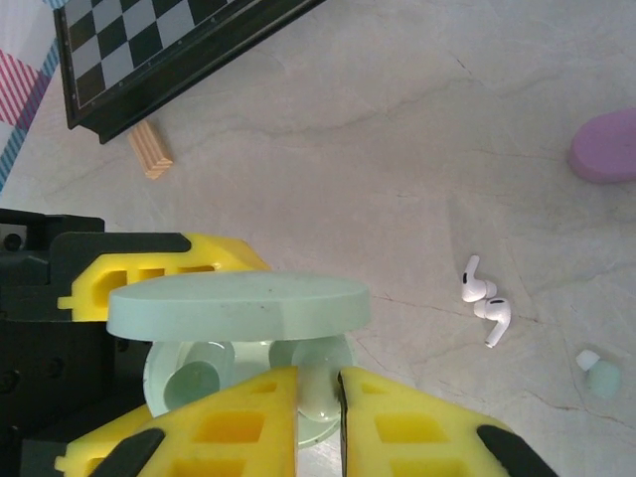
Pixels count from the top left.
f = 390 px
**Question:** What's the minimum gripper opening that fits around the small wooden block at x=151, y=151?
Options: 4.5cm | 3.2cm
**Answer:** 3.2cm

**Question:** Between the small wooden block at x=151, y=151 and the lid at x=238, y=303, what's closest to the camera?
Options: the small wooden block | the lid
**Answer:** the lid

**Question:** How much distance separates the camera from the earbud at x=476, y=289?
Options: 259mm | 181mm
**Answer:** 259mm

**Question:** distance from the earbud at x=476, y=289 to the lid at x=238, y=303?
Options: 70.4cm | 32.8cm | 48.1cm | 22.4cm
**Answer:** 22.4cm

